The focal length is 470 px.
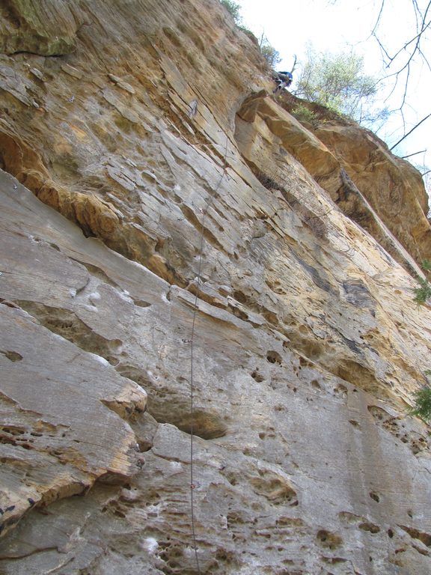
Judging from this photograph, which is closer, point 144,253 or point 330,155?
point 144,253

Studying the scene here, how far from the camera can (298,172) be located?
11180 millimetres

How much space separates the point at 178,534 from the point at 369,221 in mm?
11069

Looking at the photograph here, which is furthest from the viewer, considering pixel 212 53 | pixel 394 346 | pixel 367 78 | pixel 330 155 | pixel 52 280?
pixel 367 78

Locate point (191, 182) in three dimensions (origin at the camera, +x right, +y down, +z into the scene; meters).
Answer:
(-0.36, -1.56, 6.94)

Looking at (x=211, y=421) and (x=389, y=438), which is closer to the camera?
(x=211, y=421)

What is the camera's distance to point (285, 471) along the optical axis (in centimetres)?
441

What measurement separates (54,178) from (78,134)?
968mm

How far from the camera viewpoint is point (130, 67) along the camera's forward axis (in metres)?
7.77

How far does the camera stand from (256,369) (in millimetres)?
5188

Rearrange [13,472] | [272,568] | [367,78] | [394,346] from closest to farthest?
1. [13,472]
2. [272,568]
3. [394,346]
4. [367,78]

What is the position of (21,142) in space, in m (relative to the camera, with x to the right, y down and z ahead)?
(-2.12, -1.58, 5.13)

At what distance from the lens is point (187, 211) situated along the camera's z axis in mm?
6402

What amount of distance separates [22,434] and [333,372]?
404 centimetres

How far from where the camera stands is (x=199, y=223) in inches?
252

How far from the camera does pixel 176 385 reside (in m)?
4.40

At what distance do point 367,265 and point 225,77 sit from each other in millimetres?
5148

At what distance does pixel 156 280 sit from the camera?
5.16 metres

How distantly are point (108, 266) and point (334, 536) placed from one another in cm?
336

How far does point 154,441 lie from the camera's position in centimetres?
386

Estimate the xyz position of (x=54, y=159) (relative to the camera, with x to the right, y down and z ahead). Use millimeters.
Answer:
(-1948, -1550, 5668)

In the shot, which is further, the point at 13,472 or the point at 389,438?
the point at 389,438

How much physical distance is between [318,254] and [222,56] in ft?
17.6
